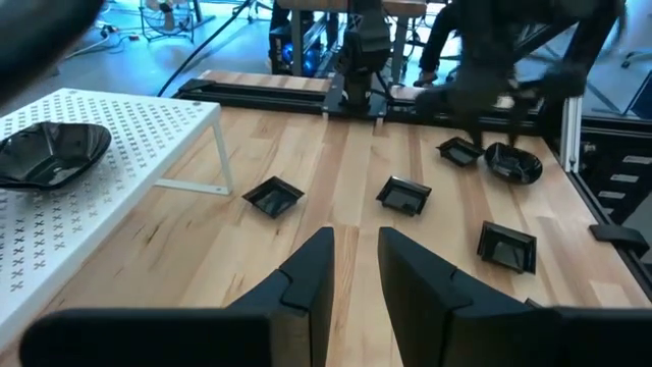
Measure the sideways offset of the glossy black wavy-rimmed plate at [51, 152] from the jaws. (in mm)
259mm to the left.
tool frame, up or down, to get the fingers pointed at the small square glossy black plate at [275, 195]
Down.
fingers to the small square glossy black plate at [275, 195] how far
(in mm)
~362mm.
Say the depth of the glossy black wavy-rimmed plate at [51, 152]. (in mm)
~292mm.
